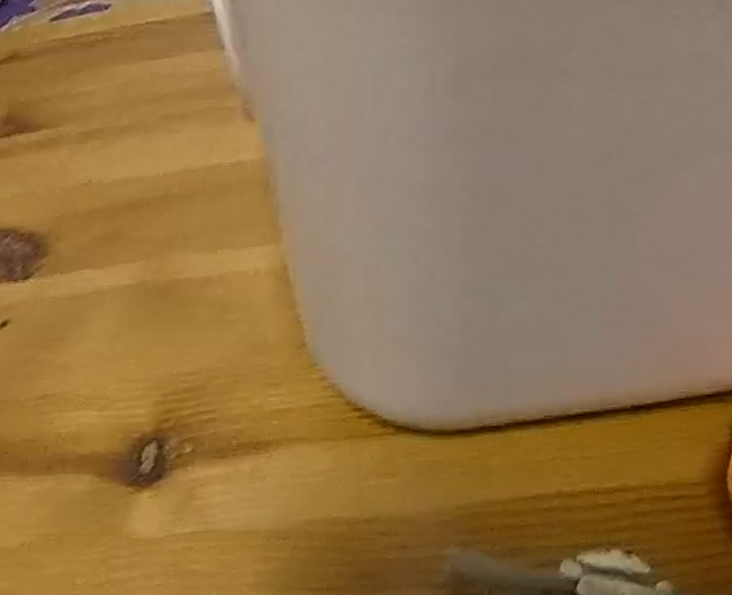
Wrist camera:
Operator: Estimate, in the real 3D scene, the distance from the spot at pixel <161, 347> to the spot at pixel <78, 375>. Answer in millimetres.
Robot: 24
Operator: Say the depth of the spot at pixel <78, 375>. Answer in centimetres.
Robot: 21.6
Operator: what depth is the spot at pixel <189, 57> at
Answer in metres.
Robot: 0.358
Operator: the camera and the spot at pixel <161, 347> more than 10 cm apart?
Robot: Yes.
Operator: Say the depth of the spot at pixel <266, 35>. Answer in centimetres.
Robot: 12.8
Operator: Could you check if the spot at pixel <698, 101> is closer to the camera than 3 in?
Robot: No.
